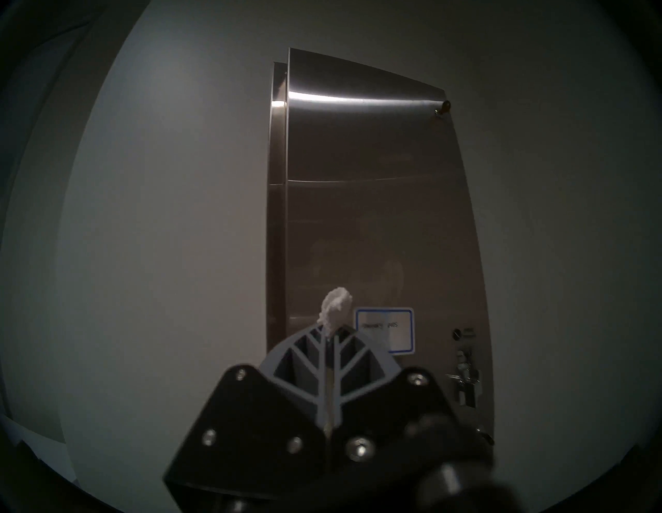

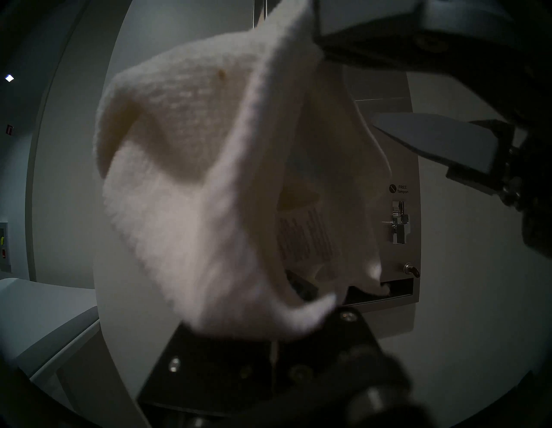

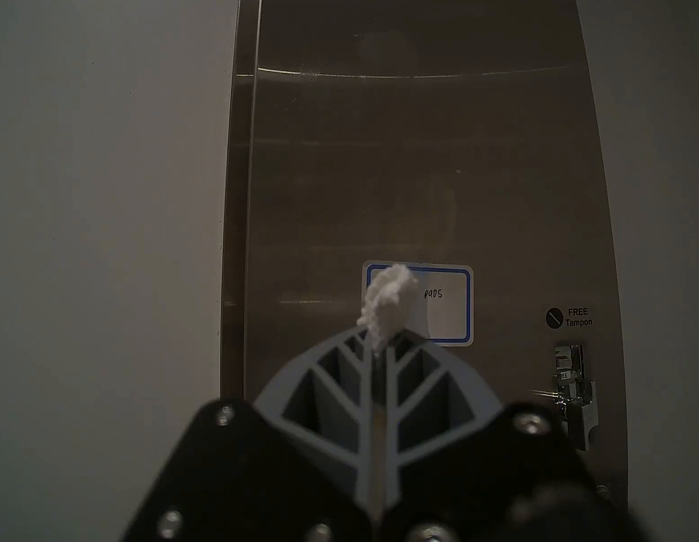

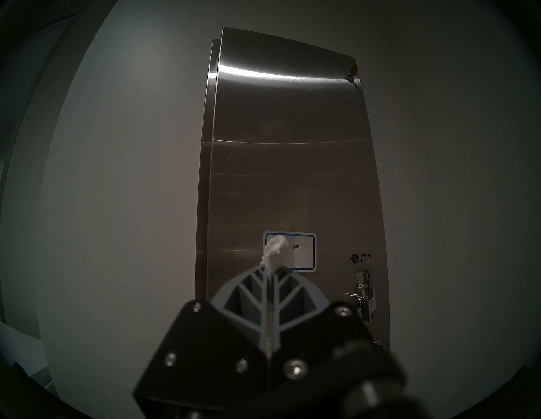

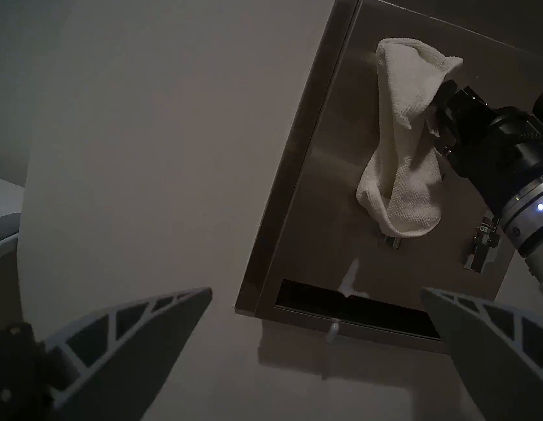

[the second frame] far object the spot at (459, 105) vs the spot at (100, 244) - The spot at (459, 105).
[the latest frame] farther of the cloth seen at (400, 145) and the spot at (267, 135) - The spot at (267, 135).
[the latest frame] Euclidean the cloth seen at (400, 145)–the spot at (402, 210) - 6cm.
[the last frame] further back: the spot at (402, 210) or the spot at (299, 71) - The spot at (299, 71).
